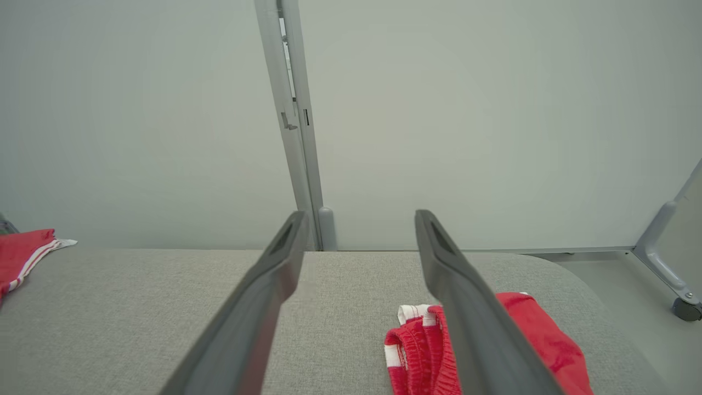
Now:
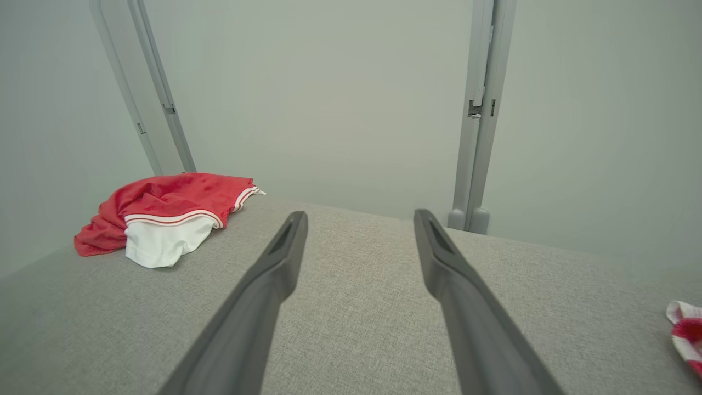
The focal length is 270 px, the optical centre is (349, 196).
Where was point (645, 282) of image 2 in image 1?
[399, 281]
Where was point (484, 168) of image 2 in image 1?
[315, 171]
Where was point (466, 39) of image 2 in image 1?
[262, 53]
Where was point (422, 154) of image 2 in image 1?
[254, 167]
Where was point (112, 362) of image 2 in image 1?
out of view
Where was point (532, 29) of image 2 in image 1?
[321, 41]
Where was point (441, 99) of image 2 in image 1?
[255, 112]
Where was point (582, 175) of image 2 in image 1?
[393, 167]
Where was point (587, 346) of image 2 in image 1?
[323, 371]
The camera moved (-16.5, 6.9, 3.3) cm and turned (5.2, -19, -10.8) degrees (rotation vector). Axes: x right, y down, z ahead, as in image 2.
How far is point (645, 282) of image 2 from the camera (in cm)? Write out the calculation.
Same point in image 1: (399, 281)
Lens distortion: too large to triangulate
Depth ~ 26.5 cm
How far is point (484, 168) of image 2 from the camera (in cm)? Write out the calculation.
Same point in image 1: (315, 171)
Lens distortion: small
Corrected for the turn = (315, 171) rotated by (-5.2, 19, 10.8) degrees = (408, 198)
Disparity in x = 408 - 484 = -76 px
Pixels from centre = 408 - 349 = 59 px
Depth = (focal length * move right - pixels from centre * move ahead) / disparity = (270 * (-16.5) - 59 * 3.3) / (-76) = (-4455 - 194.7) / (-76) = -4649.7 / (-76) = 61.2 cm
